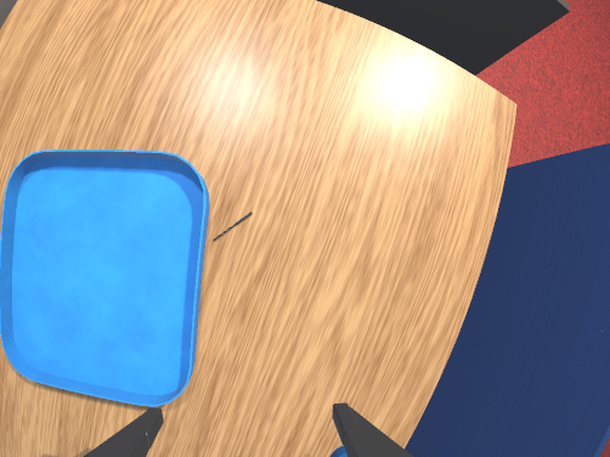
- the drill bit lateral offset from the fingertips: 2.7 cm to the left
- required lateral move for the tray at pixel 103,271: left
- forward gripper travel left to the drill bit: 27.9 cm
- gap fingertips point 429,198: 38.8 cm
